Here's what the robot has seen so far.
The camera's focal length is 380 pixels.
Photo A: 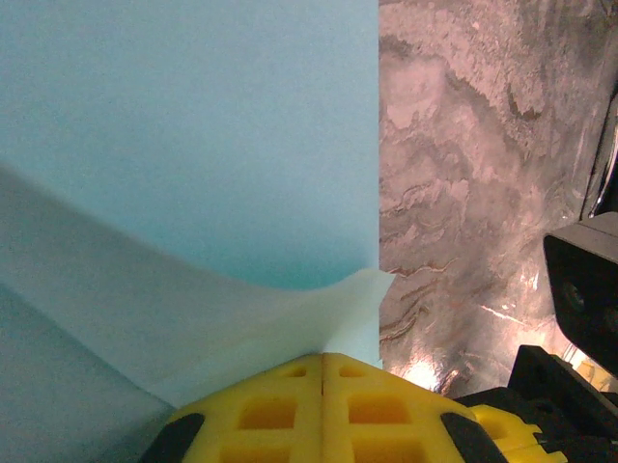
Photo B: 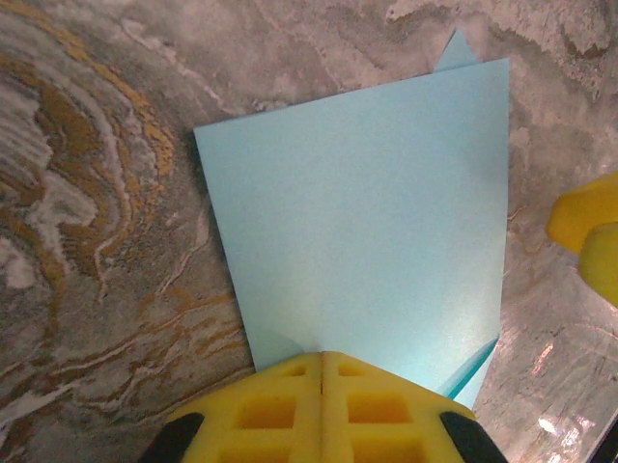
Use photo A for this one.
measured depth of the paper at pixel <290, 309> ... 7.9 centimeters.
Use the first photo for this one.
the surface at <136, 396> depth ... 6.1 centimeters.
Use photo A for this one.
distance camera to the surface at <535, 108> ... 14.7 centimeters.
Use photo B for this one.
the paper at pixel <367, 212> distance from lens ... 9.1 centimeters.
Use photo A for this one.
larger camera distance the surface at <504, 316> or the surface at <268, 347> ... The surface at <504, 316>.
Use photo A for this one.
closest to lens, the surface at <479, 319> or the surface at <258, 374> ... The surface at <258, 374>.
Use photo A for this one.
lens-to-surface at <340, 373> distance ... 7.9 centimeters.
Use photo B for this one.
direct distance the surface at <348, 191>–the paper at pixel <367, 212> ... 0.8 centimeters.
